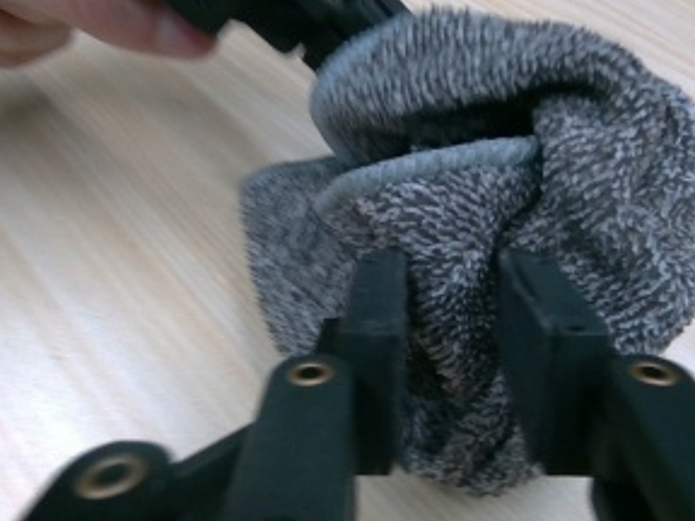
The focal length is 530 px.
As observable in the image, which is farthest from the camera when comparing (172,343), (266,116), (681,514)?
(266,116)

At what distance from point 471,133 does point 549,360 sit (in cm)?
5.8

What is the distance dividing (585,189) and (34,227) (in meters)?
0.168

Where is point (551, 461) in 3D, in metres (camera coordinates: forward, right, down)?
(0.074, 0.030, 0.030)

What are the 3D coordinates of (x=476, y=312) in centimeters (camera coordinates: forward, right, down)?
(10.0, 2.5, 1.0)

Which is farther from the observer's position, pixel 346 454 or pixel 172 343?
pixel 172 343

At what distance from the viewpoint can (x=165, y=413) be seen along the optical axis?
0.150 m

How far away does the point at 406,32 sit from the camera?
10.8 centimetres

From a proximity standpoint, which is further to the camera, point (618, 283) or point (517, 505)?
point (517, 505)

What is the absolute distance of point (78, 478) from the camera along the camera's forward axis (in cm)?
6.0

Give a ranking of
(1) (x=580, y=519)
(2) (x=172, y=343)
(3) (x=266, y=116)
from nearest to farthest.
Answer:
(1) (x=580, y=519) < (2) (x=172, y=343) < (3) (x=266, y=116)

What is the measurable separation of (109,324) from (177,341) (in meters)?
0.021

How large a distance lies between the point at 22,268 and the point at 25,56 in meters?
0.068

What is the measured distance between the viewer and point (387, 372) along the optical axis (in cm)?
7.3

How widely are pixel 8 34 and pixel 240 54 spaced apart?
8.2 centimetres

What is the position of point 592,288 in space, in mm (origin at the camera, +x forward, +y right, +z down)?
(95, 47, 5)

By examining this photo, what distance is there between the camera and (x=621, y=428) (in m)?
0.061

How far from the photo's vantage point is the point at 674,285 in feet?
0.295

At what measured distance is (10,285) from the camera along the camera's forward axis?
169 mm

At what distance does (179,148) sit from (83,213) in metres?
0.039

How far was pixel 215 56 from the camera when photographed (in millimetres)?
221

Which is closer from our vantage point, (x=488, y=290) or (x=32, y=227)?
(x=488, y=290)

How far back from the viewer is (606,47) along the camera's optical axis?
0.091 meters
